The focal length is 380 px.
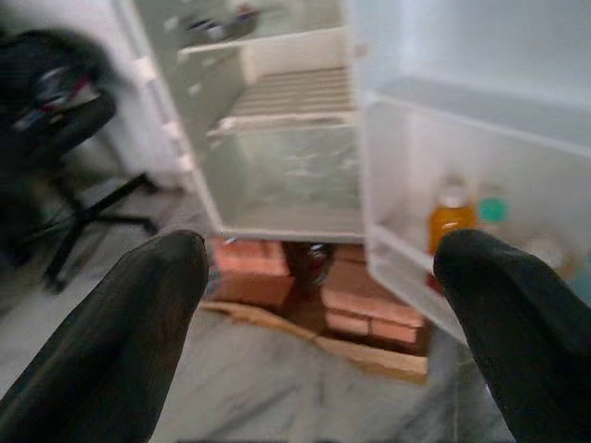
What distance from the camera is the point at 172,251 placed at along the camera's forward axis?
0.080 metres

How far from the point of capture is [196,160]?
2.572 ft

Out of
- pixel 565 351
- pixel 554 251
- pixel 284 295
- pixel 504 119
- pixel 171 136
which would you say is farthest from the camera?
pixel 284 295

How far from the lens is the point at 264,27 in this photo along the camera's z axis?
691 mm

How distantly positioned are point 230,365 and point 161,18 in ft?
2.451

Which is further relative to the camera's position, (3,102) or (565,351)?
(3,102)

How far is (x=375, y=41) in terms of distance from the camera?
1.370ft

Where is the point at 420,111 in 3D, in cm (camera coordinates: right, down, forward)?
(13.6, -12.3, 41.5)

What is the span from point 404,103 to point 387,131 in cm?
6.4

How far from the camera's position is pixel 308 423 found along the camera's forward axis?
0.779 m

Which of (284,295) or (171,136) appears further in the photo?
(284,295)

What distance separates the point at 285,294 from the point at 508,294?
2.928 ft

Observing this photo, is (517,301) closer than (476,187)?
Yes

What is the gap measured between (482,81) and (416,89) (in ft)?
0.230

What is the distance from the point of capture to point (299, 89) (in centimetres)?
84.2

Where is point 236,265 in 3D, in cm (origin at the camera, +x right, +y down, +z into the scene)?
(-16.5, 11.8, 101.1)

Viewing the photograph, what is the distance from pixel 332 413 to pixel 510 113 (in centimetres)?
67.6

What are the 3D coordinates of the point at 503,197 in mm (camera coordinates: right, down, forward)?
(253, -29, 459)

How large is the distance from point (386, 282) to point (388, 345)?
23.6cm

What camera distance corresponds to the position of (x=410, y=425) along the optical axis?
74.4cm

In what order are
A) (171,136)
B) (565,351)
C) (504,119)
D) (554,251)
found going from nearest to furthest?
(565,351) → (504,119) → (554,251) → (171,136)

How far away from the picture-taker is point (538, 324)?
64 mm

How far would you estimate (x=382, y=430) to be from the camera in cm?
74.5
